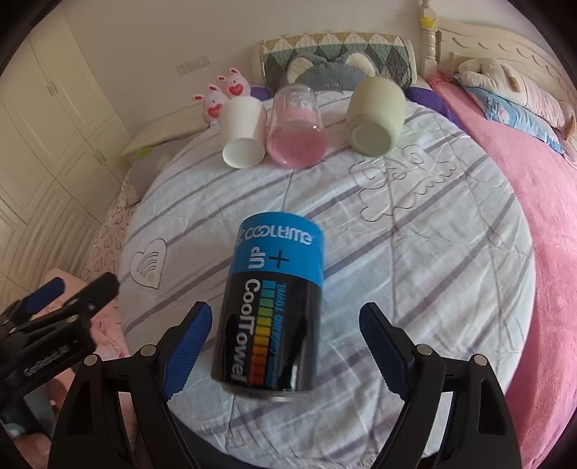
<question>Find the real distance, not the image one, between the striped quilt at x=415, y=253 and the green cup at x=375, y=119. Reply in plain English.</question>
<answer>The 3D distance between the striped quilt at x=415, y=253 and the green cup at x=375, y=119 comes to 146 mm.</answer>
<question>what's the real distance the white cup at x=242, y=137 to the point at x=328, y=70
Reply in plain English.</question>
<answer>The real-world distance between the white cup at x=242, y=137 and the point at x=328, y=70 is approximately 735 mm.</answer>
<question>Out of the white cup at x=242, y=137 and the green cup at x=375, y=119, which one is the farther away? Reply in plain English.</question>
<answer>Between the green cup at x=375, y=119 and the white cup at x=242, y=137, the one that lies farther from the camera is the white cup.</answer>
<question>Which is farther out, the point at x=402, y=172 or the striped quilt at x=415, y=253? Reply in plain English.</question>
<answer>Checking the point at x=402, y=172 against the striped quilt at x=415, y=253, the farther from the camera turns out to be the point at x=402, y=172.</answer>
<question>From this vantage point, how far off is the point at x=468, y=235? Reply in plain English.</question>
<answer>The point at x=468, y=235 is at a depth of 161 mm.</answer>
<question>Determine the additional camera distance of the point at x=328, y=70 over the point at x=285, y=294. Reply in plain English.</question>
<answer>Taking the point at x=285, y=294 as the reference, the point at x=328, y=70 is farther away by 534 mm.</answer>
